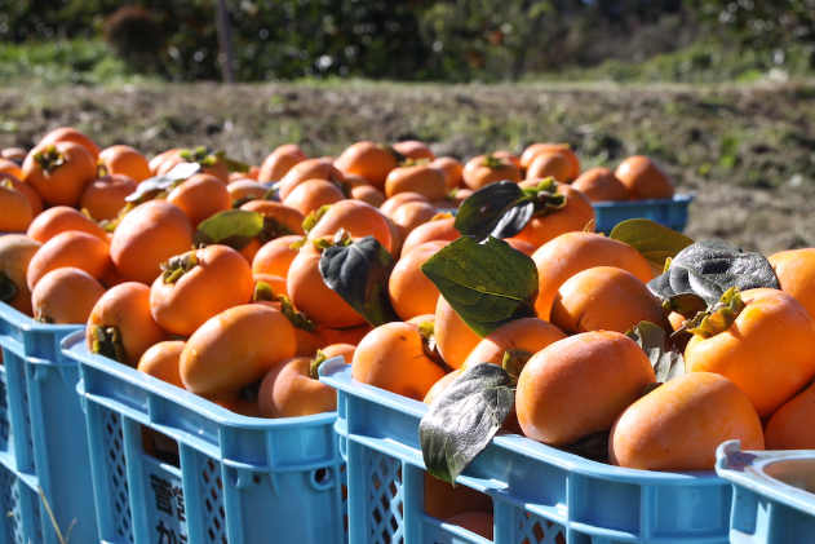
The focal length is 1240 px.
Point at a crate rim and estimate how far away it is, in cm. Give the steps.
Location: (517, 441)
Edges: (323, 379), (718, 483)
Size in the image = √((718 - 323)² + (483 - 379)²) = 408 px
Physical size ≈ 21.0 cm
Depth = focal length · physical size / size in the image = 1240 · 21.0 / 408 = 63.8 cm
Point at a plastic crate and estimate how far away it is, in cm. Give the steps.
Location: (643, 212)
Edges: (597, 215), (686, 209)
Size in the image = √((686 - 597)² + (215 - 209)²) = 89 px
Physical size ≈ 10.5 cm
Depth = focal length · physical size / size in the image = 1240 · 10.5 / 89 = 146.3 cm
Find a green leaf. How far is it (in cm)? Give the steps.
Location: (713, 272)
Edges: (649, 282), (771, 266)
Size in the image = √((771 - 649)² + (282 - 266)²) = 123 px
Physical size ≈ 7.6 cm
Depth = focal length · physical size / size in the image = 1240 · 7.6 / 123 = 76.6 cm
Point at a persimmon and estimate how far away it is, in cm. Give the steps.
Location: (683, 425)
Edges: (608, 445), (752, 406)
Size in the image = √((752 - 608)² + (445 - 406)²) = 149 px
Physical size ≈ 7.5 cm
Depth = focal length · physical size / size in the image = 1240 · 7.5 / 149 = 62.4 cm
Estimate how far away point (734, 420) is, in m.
0.628
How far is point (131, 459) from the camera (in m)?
0.902
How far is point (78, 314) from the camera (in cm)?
104.7
